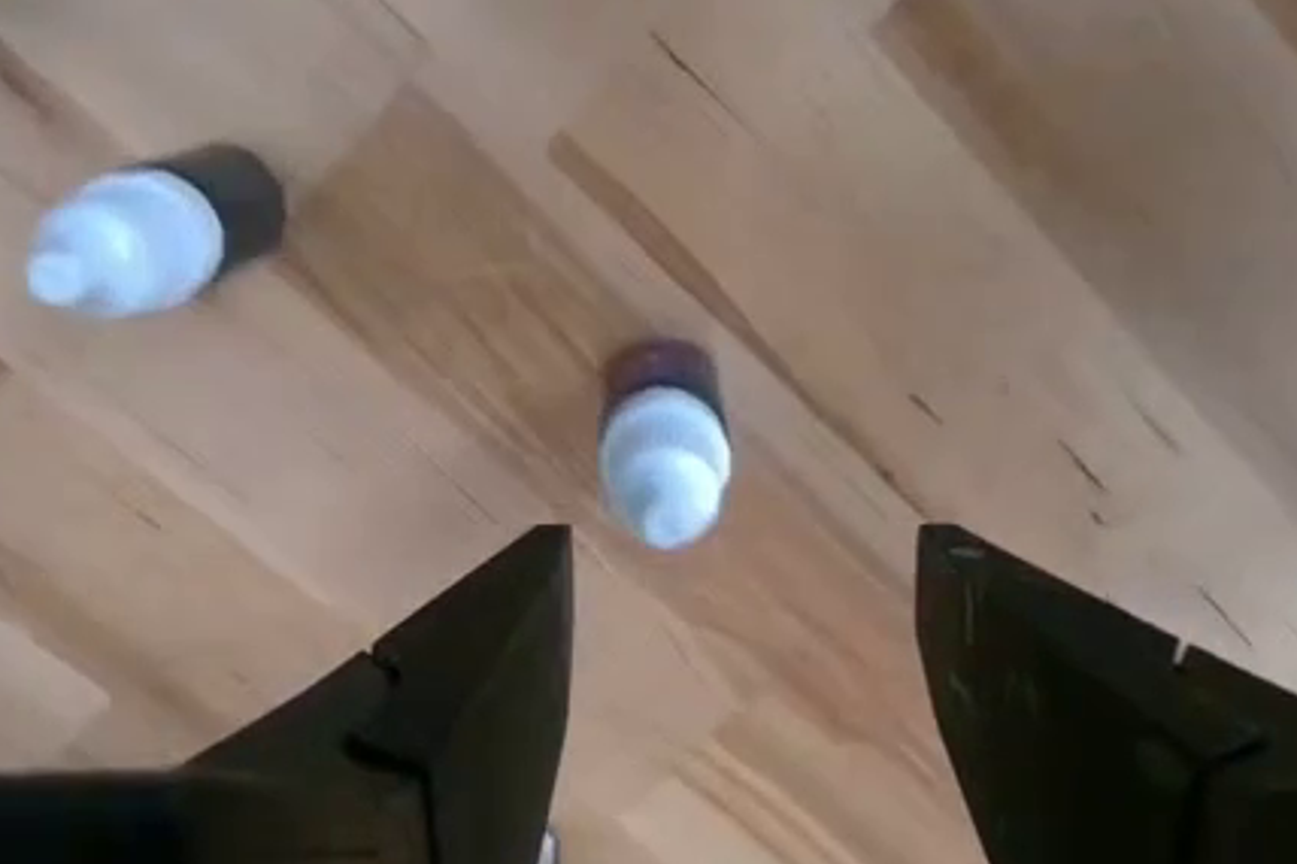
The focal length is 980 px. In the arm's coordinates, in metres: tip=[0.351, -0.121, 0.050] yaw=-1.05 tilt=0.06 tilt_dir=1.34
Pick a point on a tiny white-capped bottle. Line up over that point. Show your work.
Tiny white-capped bottle: at (662, 447)
Where the gripper would land: (741, 410)
Error right in the image: about -0.011 m
Error up in the image: about 0.006 m, after correcting for the viewing angle (in raw pixels, the point is below the landing spot)
Image right, in the arm's axes = (cos(yaw), sin(yaw)) = (cos(-1.05), sin(-1.05)) = (0.498, -0.867)
Image up, in the arm's axes = (-sin(yaw), cos(yaw)) = (0.867, 0.498)
Move = error right * image right + error up * image up = -0.011 * (0.498, -0.867) + 0.006 * (0.867, 0.498) = (0.000, 0.013) m
New position = tip + move = (0.351, -0.121) + (0.000, 0.013) = (0.351, -0.108) m
Length of the move = sqrt(0.000^2 + 0.013^2) = 0.013 m
Lined up to begin with (within 0.02 m)? 0.013 < 0.02, so yes
